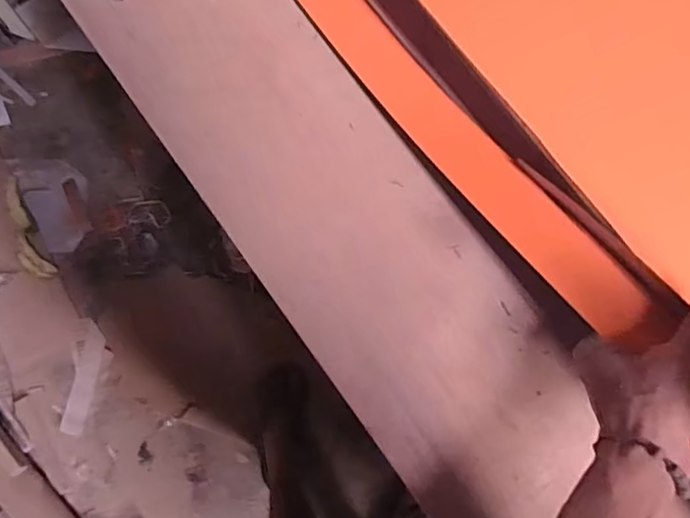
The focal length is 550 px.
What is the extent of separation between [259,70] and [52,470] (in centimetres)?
110.3

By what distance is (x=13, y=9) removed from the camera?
1.317m

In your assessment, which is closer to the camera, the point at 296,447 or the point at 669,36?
the point at 669,36

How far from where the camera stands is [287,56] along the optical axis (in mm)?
542

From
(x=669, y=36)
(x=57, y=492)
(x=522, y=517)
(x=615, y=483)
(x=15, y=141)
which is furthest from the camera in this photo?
(x=15, y=141)

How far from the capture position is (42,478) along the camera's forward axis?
3.847ft

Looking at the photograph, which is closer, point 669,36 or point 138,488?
point 669,36

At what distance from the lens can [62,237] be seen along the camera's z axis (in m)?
1.287

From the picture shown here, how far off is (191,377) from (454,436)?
93.9 cm

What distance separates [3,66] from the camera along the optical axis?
1268mm

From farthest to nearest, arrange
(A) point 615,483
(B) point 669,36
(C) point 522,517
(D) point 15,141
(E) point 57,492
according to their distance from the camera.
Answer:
1. (D) point 15,141
2. (E) point 57,492
3. (B) point 669,36
4. (C) point 522,517
5. (A) point 615,483

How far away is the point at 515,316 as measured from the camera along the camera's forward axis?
516 mm

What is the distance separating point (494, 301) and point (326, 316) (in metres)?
0.154

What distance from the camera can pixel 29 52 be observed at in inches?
51.49

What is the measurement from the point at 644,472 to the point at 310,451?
101.4 centimetres

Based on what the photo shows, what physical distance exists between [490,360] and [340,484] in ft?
2.937

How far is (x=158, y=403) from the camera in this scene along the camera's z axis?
1277 mm

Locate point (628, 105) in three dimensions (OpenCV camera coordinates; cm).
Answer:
(32.1, -17.5, 64.9)

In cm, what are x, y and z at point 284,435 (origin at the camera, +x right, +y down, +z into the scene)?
(-14.2, 41.1, 128.3)

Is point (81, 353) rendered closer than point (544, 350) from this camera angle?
No

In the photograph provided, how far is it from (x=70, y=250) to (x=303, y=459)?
749mm

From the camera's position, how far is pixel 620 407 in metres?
0.392

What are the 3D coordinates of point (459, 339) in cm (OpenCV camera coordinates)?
(10.2, 7.2, 50.8)
